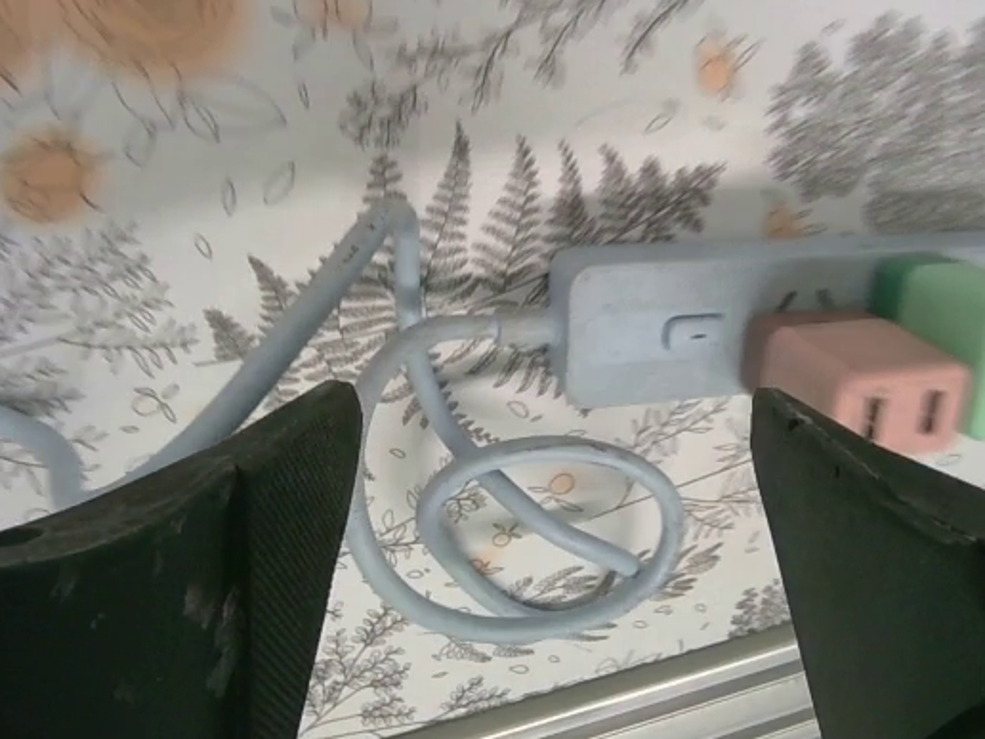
How far are the tips of the gripper jaws from the pink adapter @ (861, 380)? Tell me briefly.
8.1 cm from the fingertips.

How far does the TCP still need to travel forward to reach the level of the green adapter @ (974, 342)? Tell me briefly.
3.6 cm in the pointing direction.

From the wrist camera, does the green adapter @ (974, 342) show up left or right of the gripper? Tell me briefly.
Right.

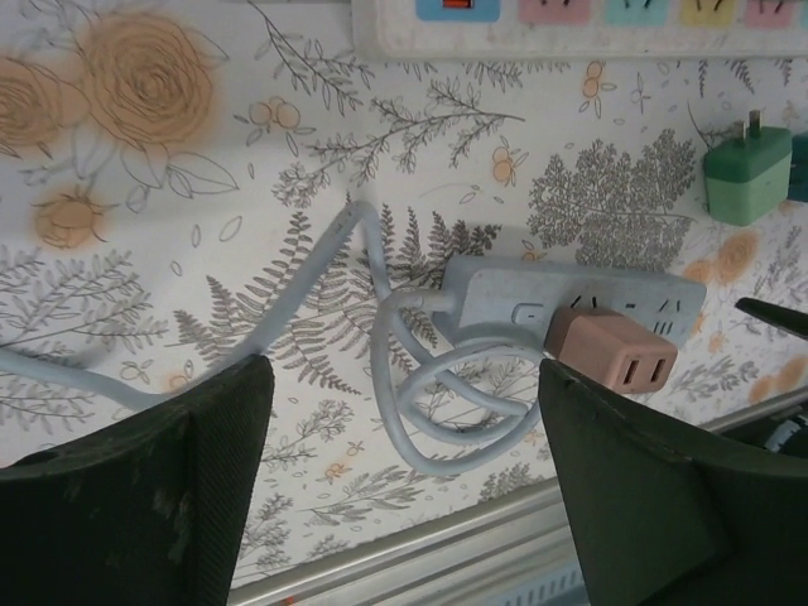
How far are the tips of the gripper jaws from the green adapter @ (748, 177)? Tell me briefly.
25.1 cm from the fingertips.

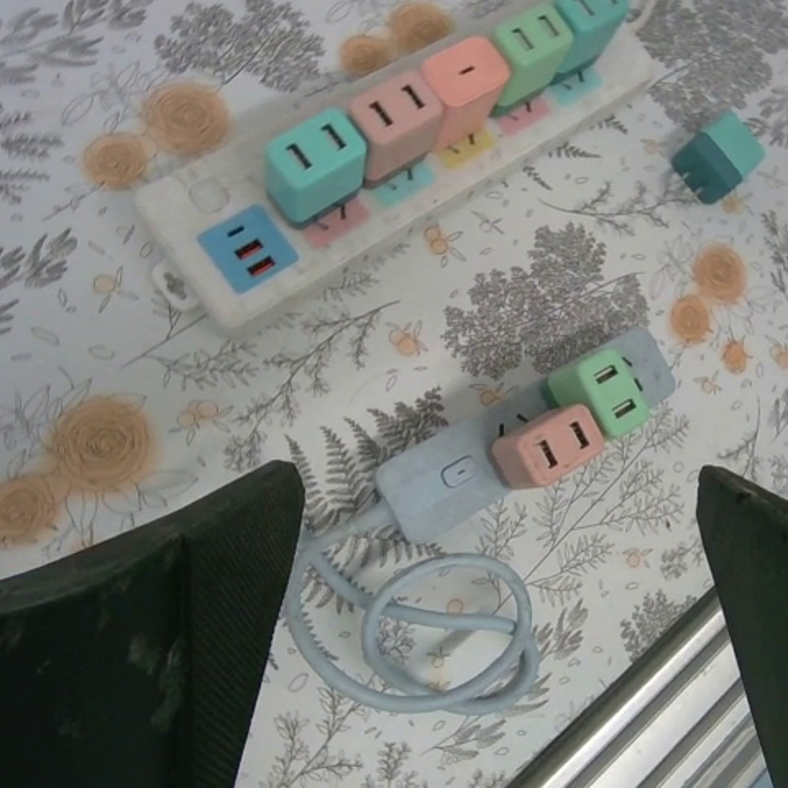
How far are the tips of the gripper jaws from the green plug @ (611, 393)? Tell me briefly.
16.0 cm from the fingertips.

